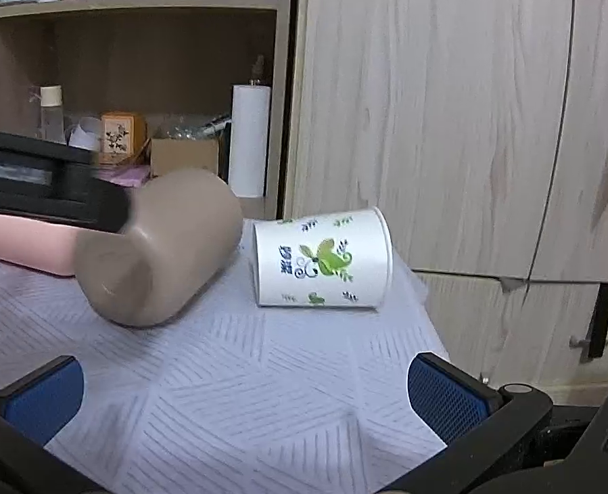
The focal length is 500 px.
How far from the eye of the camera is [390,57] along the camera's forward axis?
638 mm

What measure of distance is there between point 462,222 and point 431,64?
0.233 m

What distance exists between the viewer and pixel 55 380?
0.360 feet

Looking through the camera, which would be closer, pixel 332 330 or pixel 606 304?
pixel 332 330

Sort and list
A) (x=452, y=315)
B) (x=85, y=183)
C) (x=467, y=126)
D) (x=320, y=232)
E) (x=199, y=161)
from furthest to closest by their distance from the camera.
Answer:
1. (x=199, y=161)
2. (x=452, y=315)
3. (x=467, y=126)
4. (x=320, y=232)
5. (x=85, y=183)

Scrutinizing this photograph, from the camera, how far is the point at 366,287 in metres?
0.320

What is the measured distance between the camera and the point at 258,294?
0.323 m

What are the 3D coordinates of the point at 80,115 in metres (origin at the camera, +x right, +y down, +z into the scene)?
(-0.450, -0.271, 0.934)

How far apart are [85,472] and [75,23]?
977mm

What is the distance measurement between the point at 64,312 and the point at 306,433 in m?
0.176

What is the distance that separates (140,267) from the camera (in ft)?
0.886

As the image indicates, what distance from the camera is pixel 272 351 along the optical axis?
0.953 feet

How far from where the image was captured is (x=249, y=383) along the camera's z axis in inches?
10.29

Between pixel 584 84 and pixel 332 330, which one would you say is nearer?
pixel 332 330

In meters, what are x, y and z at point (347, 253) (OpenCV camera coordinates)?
(0.027, 0.004, 0.314)

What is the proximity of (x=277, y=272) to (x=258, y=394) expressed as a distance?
0.085 metres

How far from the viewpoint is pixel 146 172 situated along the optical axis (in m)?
0.884

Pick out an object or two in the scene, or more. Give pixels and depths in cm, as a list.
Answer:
- white cup (320, 257): 31.4 cm
- taupe cup (159, 244): 27.1 cm
